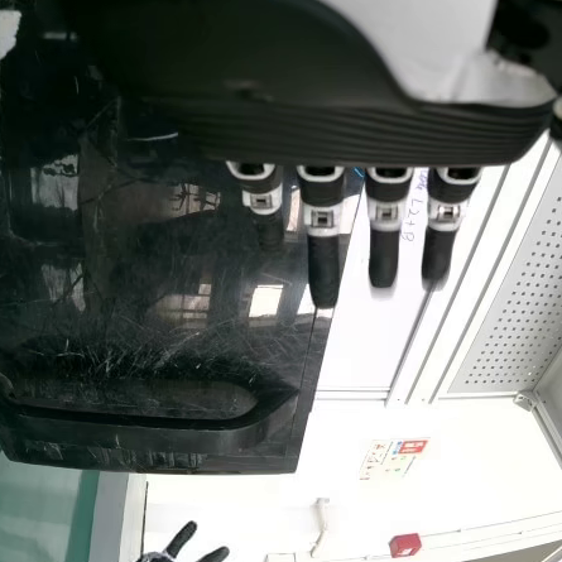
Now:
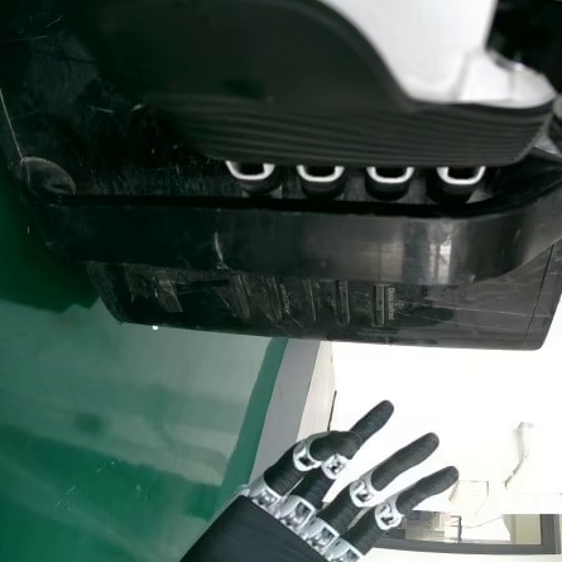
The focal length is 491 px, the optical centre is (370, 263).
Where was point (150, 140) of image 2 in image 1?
[64, 366]
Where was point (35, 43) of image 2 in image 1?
out of view
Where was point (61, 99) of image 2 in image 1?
[5, 338]
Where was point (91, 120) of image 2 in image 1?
[25, 352]
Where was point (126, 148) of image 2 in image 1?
[48, 368]
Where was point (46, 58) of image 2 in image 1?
out of view
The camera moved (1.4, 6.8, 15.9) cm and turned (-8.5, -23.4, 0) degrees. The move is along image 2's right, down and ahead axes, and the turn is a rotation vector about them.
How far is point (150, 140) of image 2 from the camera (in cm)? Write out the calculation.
Same point in image 1: (64, 366)
Lens distortion: too large to triangulate
Depth ≈ 17.2 cm
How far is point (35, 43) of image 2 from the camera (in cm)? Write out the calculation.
Same point in image 1: out of view, so can't triangulate
Depth ≈ 14.6 cm
